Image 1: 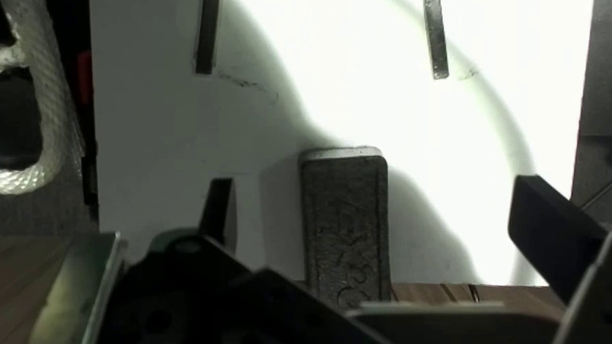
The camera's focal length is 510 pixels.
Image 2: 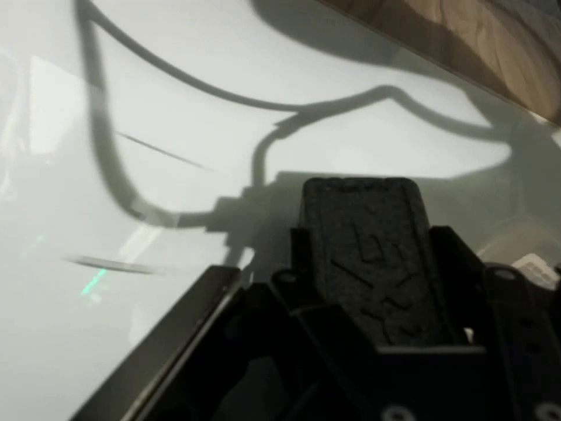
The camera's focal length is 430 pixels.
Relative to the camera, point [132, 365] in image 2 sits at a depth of 90 millimetres.
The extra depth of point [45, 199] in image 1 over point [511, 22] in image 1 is 957 millimetres.
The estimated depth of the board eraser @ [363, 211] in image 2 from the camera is 167 millimetres.
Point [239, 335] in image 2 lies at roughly 116 millimetres from the camera.
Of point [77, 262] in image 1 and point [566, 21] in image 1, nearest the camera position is point [77, 262] in image 1.
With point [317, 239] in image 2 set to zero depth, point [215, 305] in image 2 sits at -49 millimetres.
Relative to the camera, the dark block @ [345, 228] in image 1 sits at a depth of 304 millimetres.
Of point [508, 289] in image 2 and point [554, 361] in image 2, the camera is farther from point [508, 289] in image 2.
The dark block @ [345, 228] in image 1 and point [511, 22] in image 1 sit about 158 millimetres from each other.
